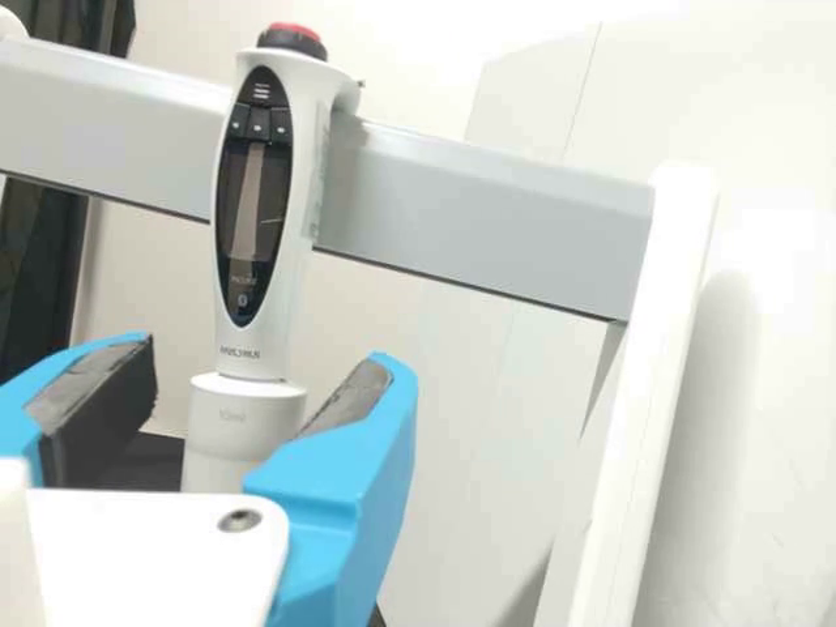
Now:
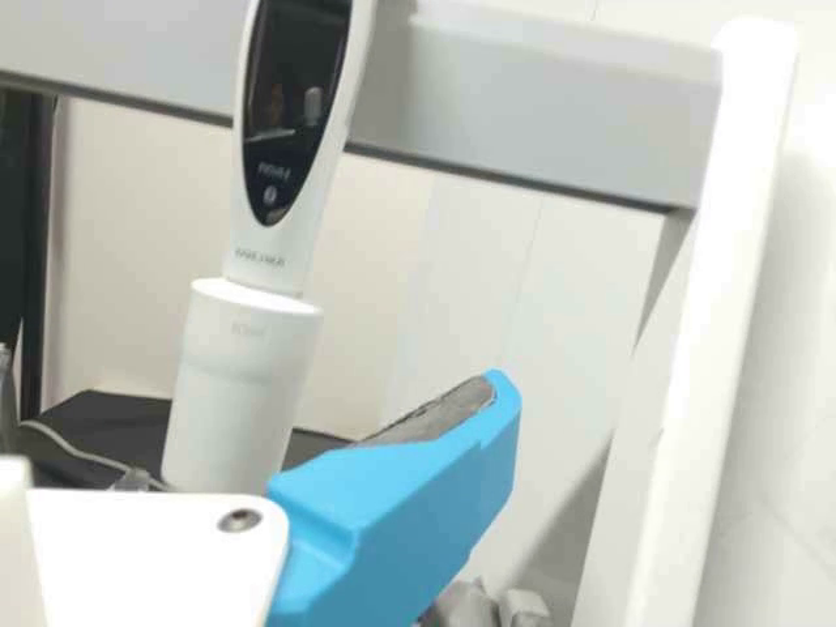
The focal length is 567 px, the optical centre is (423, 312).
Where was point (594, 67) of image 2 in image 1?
[540, 198]
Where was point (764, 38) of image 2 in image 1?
[689, 178]
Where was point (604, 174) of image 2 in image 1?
[547, 288]
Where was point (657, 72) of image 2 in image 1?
[594, 204]
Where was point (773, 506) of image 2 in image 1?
[707, 596]
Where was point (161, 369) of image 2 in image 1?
[174, 407]
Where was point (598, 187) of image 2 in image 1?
[542, 299]
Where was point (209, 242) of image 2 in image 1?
hidden
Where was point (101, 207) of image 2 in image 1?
[131, 251]
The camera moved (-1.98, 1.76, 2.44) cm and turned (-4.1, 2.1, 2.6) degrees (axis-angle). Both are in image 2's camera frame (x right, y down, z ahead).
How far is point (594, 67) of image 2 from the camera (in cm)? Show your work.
In image 1: (540, 198)
Lens distortion: small
With the camera's turn undone = (540, 198) rotated by (4.1, -2.1, -2.6) degrees = (514, 151)
Parallax in y = 151 - 67 = 84 px
Pixels from centre = 151 - 312 = -161 px
Depth = (focal length * move down - pixels from centre * move ahead) / parallax = (567 * 1.76 - (-161) * 2.44) / 84 = (997.92 - (-392.84)) / 84 = 1390.76 / 84 = 16.6 cm
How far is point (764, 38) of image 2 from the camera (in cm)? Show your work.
In image 1: (689, 178)
Lens distortion: small
With the camera's turn undone = (689, 178) rotated by (4.1, -2.1, -2.6) degrees = (662, 125)
Parallax in x = 662 - 764 = -102 px
Pixels from centre = 662 - 423 = 239 px
Depth = (focal length * move right - pixels from centre * move ahead) / parallax = (567 * (-1.98) - 239 * 2.44) / (-102) = (-1122.66 - 583.16) / (-102) = -1705.82 / (-102) = 16.7 cm
